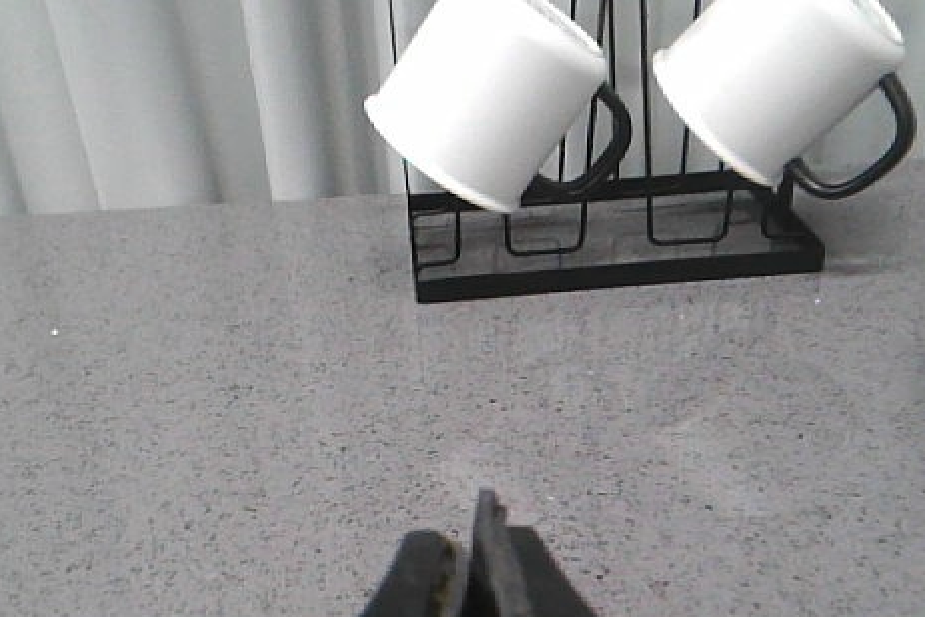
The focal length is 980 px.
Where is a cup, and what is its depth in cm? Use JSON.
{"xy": [793, 43], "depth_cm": 45.9}
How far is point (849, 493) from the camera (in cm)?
38.7
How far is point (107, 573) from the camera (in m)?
0.368
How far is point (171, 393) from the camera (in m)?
0.475
